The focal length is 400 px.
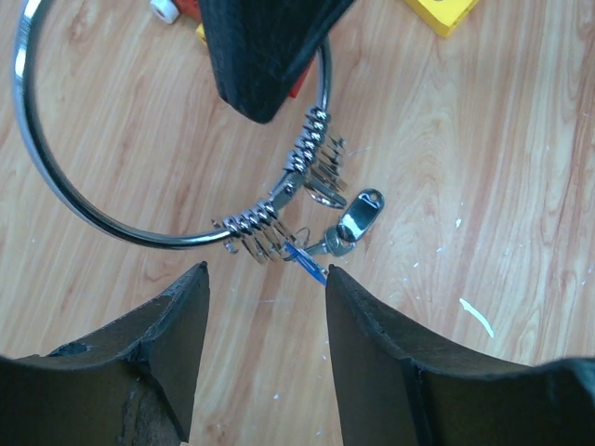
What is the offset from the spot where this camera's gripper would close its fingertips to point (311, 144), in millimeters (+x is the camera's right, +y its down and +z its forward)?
(16, -43, -21)

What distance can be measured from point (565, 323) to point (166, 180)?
1.097ft

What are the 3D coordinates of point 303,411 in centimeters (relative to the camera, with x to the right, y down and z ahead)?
(0.4, 14.2, 30.1)

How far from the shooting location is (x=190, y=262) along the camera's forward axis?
1.116ft

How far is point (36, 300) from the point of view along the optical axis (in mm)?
351

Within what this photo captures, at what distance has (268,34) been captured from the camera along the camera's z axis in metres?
0.093

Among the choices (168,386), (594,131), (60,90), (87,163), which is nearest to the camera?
(168,386)

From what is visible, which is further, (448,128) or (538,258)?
(448,128)

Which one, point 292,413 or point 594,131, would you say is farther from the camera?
point 594,131

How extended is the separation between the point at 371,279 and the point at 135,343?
0.257m

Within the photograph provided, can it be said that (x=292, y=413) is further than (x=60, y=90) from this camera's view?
No

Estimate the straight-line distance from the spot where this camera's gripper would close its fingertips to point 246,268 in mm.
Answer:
187

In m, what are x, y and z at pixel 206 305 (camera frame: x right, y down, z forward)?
(-0.033, 0.030, 0.142)

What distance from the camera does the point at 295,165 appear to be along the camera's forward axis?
0.417ft

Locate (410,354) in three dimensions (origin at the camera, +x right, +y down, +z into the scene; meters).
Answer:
(0.021, 0.025, 0.077)

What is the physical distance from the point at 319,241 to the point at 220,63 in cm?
24.0

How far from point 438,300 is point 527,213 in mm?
95

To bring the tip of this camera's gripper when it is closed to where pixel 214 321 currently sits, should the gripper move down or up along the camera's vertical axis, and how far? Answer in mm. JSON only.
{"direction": "down", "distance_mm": 62}

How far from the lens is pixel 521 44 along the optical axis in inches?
13.67

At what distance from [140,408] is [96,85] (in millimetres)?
414

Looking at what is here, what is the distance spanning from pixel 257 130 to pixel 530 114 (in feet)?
0.735

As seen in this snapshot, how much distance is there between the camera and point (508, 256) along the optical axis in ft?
1.013

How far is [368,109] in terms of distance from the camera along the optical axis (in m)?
0.351

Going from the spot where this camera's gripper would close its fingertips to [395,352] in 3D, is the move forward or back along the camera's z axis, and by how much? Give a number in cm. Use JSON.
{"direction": "back", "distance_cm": 7.2}

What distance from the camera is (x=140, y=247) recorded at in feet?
1.145

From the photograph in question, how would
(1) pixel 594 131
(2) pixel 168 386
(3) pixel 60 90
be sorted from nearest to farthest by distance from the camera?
(2) pixel 168 386
(1) pixel 594 131
(3) pixel 60 90

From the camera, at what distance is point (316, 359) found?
0.309m
